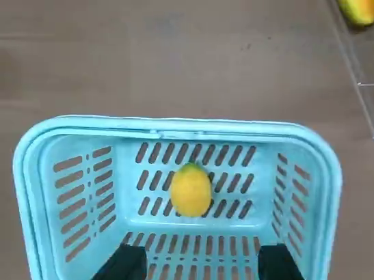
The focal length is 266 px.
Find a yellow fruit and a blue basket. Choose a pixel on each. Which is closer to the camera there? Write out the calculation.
Yellow fruit: pixel (191, 191), depth ≈ 39.1 cm
Blue basket: pixel (171, 125), depth ≈ 24.5 cm
Depths: 24.5 < 39.1
Closer to the camera: blue basket
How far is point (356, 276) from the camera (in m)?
0.486
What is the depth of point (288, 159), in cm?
35.3
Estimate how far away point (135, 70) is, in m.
0.403
